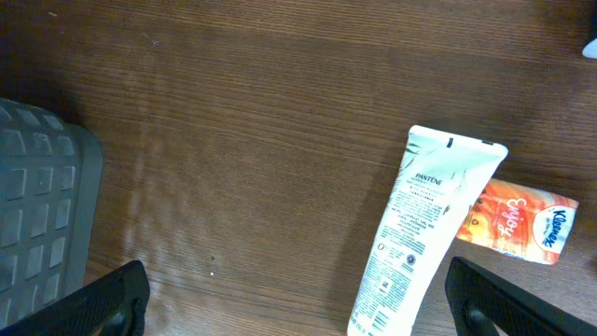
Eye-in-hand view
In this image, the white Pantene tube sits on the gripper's right.
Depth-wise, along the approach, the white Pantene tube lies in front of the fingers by 14 cm.
